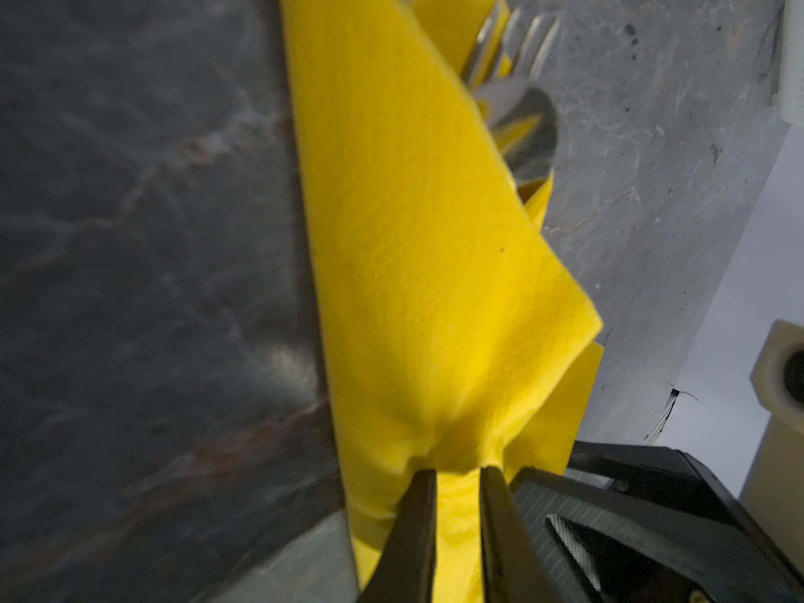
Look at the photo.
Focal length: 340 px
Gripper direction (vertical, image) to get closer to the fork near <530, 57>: up.
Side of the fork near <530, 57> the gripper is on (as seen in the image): left
